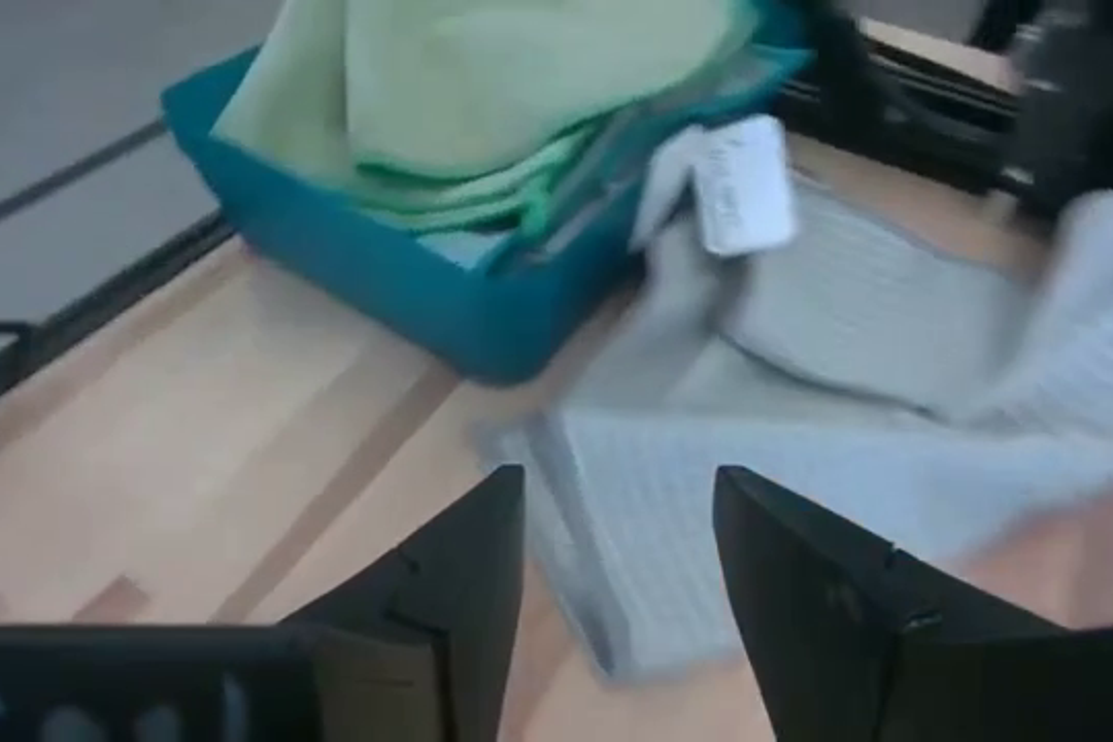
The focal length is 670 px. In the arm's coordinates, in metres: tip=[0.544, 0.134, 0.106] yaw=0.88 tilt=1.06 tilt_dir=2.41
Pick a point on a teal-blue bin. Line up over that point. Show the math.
Teal-blue bin: pixel (493, 320)
Going straight down, the gripper lands at: (562, 687)
Gap right in the image ≈ -0.027 m
Gap up in the image ≈ 0.108 m
Image right, in the arm's axes = (cos(yaw), sin(yaw)) = (cos(0.88), sin(0.88)) = (0.637, 0.771)
Image up, in the arm's axes = (-sin(yaw), cos(yaw)) = (-0.771, 0.637)
Move = gap right × image right + gap up × image up = -0.027 × (0.637, 0.771) + 0.108 × (-0.771, 0.637) = (-0.100, 0.048) m
Target = tip + move = (0.544, 0.134) + (-0.100, 0.048) = (0.444, 0.182) m
Length of the move = √((-0.100)² + 0.048²) = 0.111 m
Lined up already (within 0.02 m)? 0.111 ≥ 0.02, so no
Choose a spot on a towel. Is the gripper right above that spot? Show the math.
Towel: pixel (947, 394)
Going straight down, the gripper lands at: (562, 687)
Gap right in the image ≈ 0.145 m
Gap up in the image ≈ 0.101 m
Image right, in the arm's axes = (cos(yaw), sin(yaw)) = (cos(0.88), sin(0.88)) = (0.637, 0.771)
Image up, in the arm's axes = (-sin(yaw), cos(yaw)) = (-0.771, 0.637)
Move = gap right × image right + gap up × image up = 0.145 × (0.637, 0.771) + 0.101 × (-0.771, 0.637) = (0.014, 0.176) m
Target = tip + move = (0.544, 0.134) + (0.014, 0.176) = (0.558, 0.310) m
Length of the move = √(0.014² + 0.176²) = 0.177 m
Lined up (within 0.02 m)? 0.177 ≥ 0.02, so no
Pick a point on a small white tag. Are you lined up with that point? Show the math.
Small white tag: pixel (740, 172)
Going straight down, the gripper lands at: (562, 687)
Gap right in the image ≈ 0.066 m
Gap up in the image ≈ 0.175 m
Image right, in the arm's axes = (cos(yaw), sin(yaw)) = (cos(0.88), sin(0.88)) = (0.637, 0.771)
Image up, in the arm's axes = (-sin(yaw), cos(yaw)) = (-0.771, 0.637)
Move = gap right × image right + gap up × image up = 0.066 × (0.637, 0.771) + 0.175 × (-0.771, 0.637) = (-0.093, 0.162) m
Target = tip + move = (0.544, 0.134) + (-0.093, 0.162) = (0.451, 0.296) m
Length of the move = √((-0.093)² + 0.162²) = 0.187 m
Lined up (within 0.02 m)? 0.187 ≥ 0.02, so no
